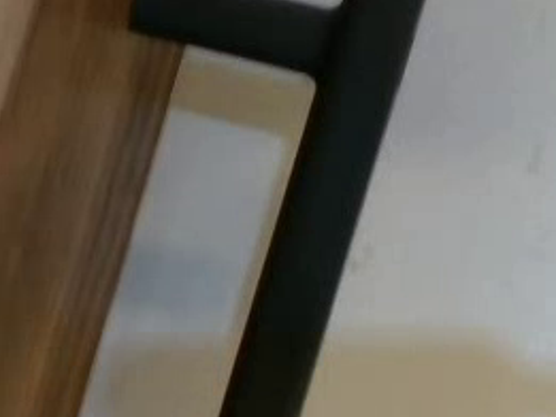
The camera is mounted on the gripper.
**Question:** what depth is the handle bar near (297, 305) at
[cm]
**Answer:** ~25.0 centimetres

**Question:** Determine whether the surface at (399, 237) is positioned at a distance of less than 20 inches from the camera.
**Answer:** yes

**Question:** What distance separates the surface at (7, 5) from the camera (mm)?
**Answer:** ~207 millimetres

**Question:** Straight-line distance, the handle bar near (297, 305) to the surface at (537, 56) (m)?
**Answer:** ~0.106 metres

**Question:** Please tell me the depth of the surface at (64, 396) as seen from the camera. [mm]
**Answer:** ~302 millimetres

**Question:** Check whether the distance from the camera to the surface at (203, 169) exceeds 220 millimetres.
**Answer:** yes

